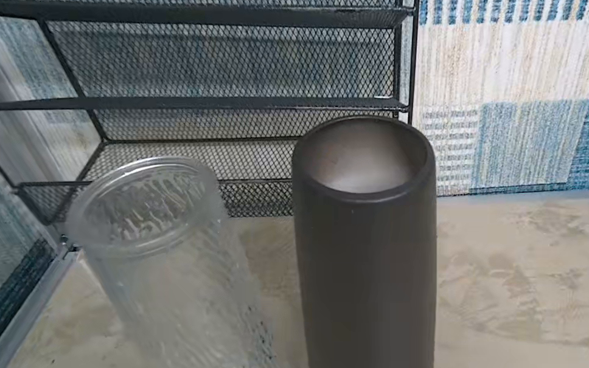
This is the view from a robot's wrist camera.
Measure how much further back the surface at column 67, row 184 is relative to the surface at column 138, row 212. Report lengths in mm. around 229 mm
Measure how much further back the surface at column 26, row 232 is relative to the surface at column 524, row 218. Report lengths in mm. around 114 mm
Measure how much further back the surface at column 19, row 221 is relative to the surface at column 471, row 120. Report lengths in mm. around 87 mm
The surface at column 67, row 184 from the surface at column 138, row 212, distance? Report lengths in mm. around 267 mm
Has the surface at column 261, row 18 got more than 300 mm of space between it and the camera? yep
